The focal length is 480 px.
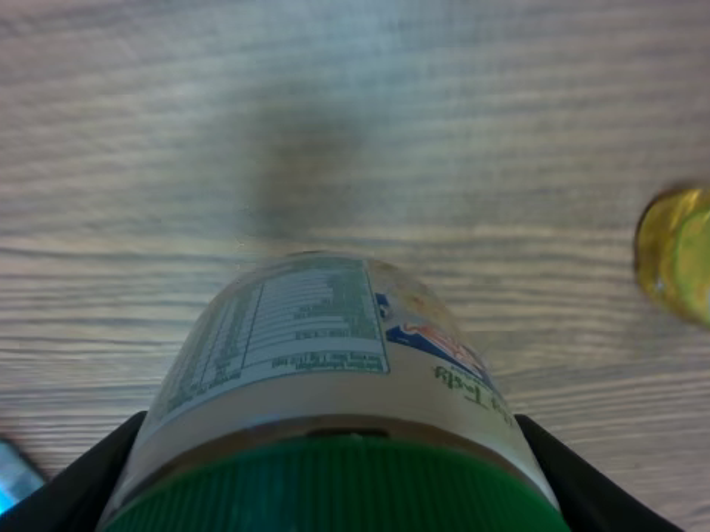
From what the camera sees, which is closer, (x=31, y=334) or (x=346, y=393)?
(x=346, y=393)

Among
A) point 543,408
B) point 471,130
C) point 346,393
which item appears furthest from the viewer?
point 543,408

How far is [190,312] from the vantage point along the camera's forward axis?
0.218 metres

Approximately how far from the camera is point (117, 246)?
0.207m

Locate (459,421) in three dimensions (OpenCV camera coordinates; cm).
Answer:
(1.4, 2.1, 6.6)

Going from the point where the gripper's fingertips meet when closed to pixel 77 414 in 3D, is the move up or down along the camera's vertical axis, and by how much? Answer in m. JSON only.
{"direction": "down", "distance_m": 0.037}

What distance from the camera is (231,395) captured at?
2.67 inches

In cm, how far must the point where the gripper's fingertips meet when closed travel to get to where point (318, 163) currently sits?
13.6

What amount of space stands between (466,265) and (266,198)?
0.096 m

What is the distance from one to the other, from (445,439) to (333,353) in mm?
20

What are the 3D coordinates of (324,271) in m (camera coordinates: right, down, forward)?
(-0.006, 0.001, 0.097)

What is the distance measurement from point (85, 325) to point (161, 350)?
0.117 ft

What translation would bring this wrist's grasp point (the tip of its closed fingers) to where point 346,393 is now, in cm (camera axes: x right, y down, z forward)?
(0.1, -1.7, -3.0)

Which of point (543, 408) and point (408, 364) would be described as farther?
point (543, 408)

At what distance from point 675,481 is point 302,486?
0.302 m

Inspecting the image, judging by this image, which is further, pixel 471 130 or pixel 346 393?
pixel 471 130

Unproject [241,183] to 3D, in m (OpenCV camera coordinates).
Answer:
(-0.049, -0.035, 0.205)

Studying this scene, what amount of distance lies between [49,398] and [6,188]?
9.9 cm

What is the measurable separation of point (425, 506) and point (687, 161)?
0.768 ft

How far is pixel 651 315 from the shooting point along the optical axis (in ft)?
0.790

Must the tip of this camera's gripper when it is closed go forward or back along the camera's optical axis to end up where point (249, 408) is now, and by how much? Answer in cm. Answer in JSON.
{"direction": "back", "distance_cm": 3.1}

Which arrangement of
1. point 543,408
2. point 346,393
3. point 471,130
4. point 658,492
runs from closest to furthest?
point 346,393 → point 471,130 → point 543,408 → point 658,492

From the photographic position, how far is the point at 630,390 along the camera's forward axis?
0.252 m

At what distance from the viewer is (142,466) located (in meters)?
0.065

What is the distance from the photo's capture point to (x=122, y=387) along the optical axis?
224 millimetres

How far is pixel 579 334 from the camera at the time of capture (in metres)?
0.240

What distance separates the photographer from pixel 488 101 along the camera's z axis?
0.205 m
